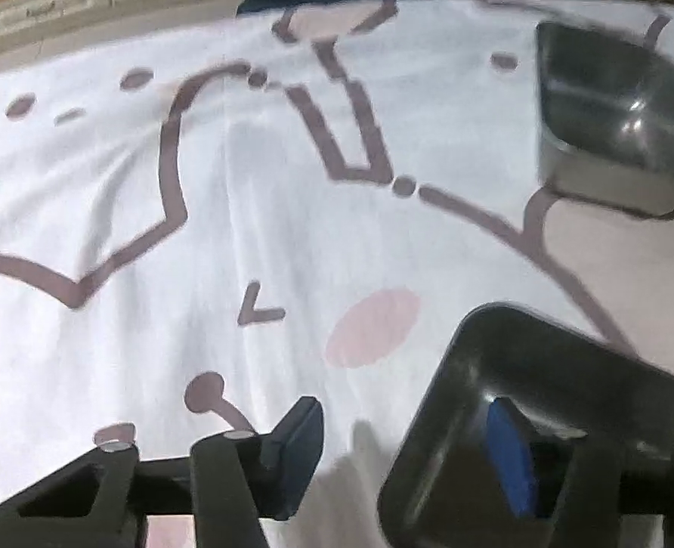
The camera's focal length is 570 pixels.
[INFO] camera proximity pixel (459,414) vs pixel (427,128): Pixel (459,414).
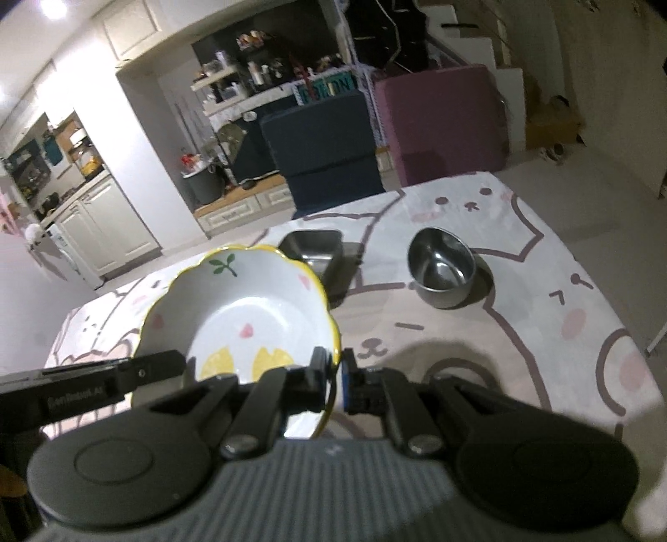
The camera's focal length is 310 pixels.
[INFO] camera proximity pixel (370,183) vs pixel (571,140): Pixel (370,183).
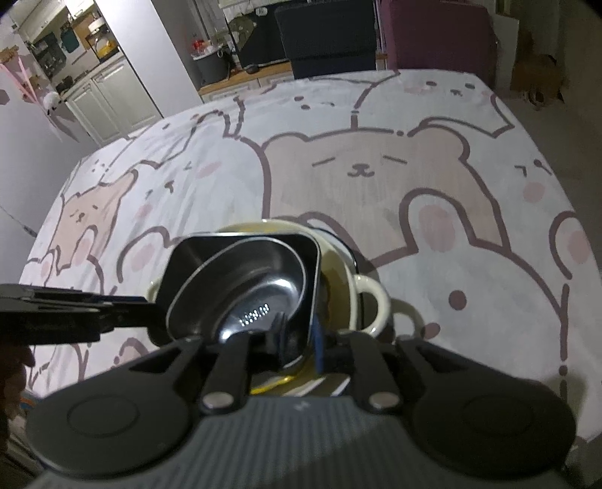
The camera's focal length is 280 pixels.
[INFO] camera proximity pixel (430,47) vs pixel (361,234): Pixel (361,234).
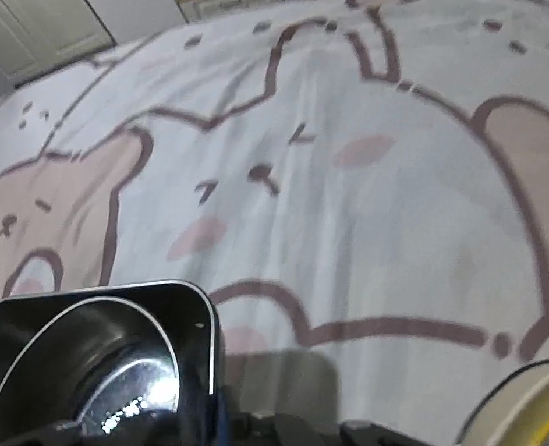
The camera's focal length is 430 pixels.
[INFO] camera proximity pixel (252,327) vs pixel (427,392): Pixel (427,392).
